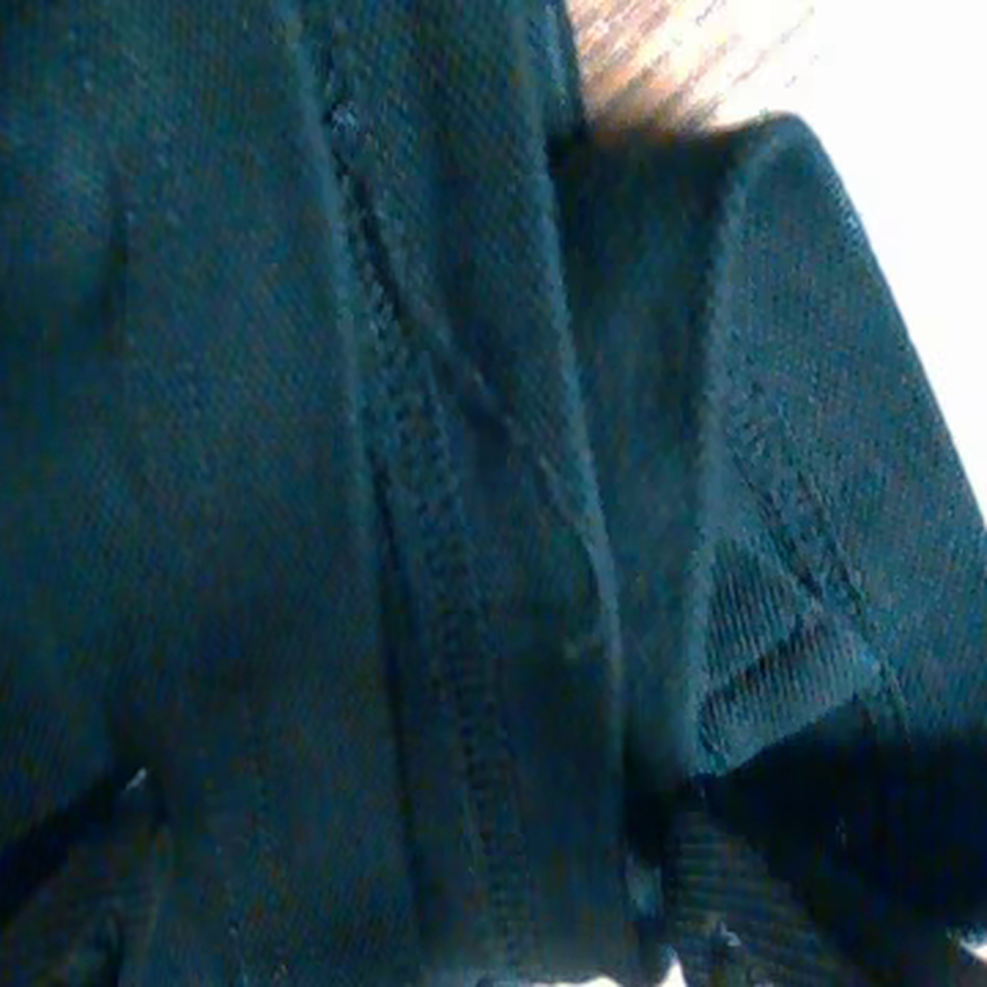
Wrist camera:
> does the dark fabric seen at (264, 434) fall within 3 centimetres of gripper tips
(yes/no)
no
